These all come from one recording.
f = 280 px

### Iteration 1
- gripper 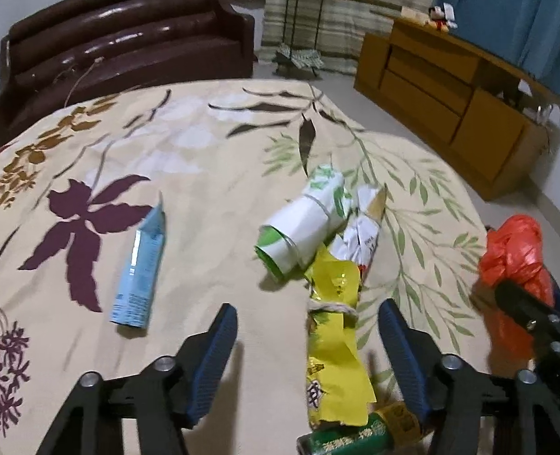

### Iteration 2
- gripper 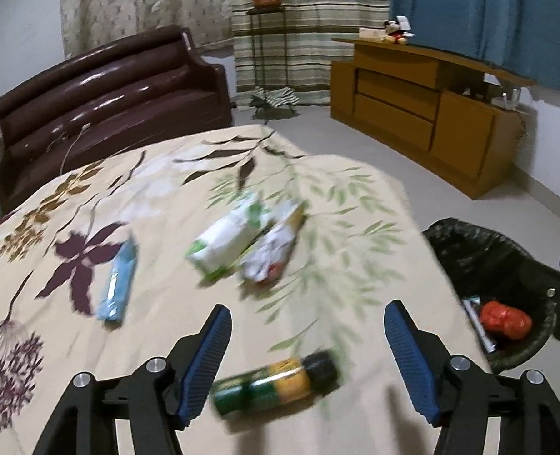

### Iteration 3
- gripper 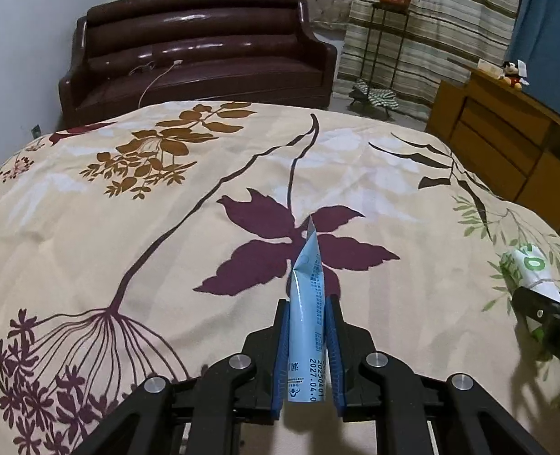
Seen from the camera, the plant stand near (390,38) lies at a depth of 1.735 meters.
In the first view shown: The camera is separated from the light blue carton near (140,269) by 0.143 meters.
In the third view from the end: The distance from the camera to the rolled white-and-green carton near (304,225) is 0.154 meters.
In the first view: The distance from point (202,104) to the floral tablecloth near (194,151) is 0.142 meters.
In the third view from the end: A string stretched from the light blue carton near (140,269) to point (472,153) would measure 1.514 meters.
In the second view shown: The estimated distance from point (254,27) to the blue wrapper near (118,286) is 2.431 meters.
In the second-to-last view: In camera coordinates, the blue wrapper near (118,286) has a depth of 0.195 meters.
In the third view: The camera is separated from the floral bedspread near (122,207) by 0.202 meters.
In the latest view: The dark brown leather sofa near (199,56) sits 1.726 meters from the camera.
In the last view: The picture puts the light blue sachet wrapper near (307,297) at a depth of 0.114 meters.
